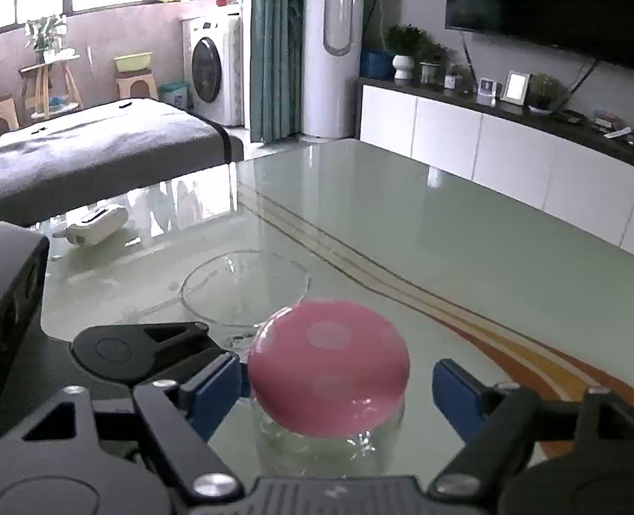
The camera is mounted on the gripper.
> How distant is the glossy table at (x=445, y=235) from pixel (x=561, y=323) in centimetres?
That's roughly 17.8 cm.
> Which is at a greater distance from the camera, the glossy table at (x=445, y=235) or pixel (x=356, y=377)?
Looks like the glossy table at (x=445, y=235).
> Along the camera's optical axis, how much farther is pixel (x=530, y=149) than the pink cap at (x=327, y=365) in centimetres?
136.6 cm, approximately.
